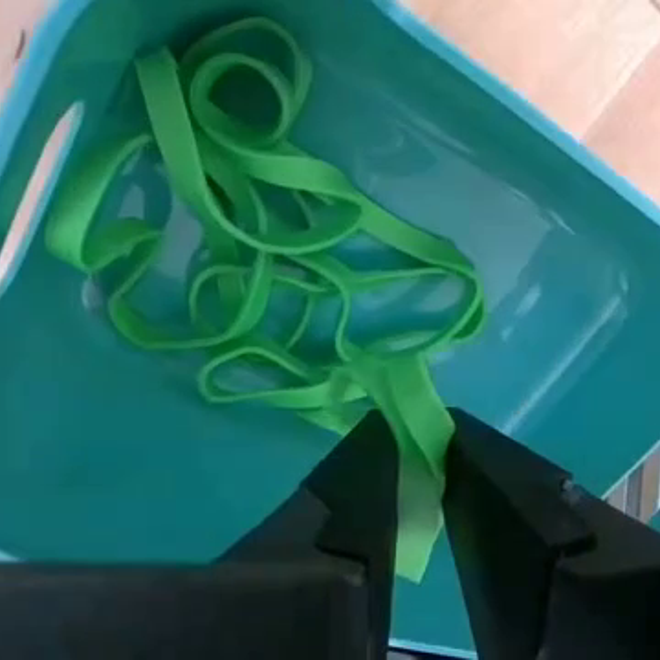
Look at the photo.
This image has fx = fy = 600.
Compute the x-y correction (end-effector frame, no approach) needed to point the gripper at the teal basket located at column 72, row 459. Reply in plain English. Answer: Go 2.6 in left and 0.3 in down.
